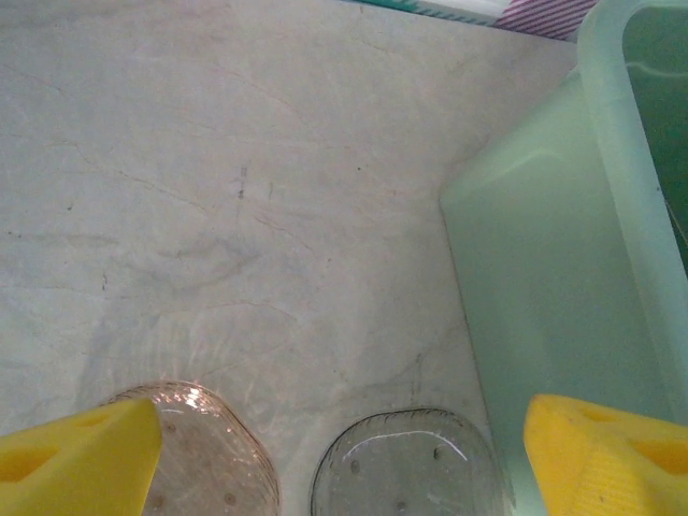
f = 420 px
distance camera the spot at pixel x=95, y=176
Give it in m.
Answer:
0.297 metres
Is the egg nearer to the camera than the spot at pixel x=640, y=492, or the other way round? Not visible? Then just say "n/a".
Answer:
n/a
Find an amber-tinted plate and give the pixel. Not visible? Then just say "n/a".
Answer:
x=205, y=457
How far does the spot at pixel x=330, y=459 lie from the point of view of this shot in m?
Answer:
0.302 metres
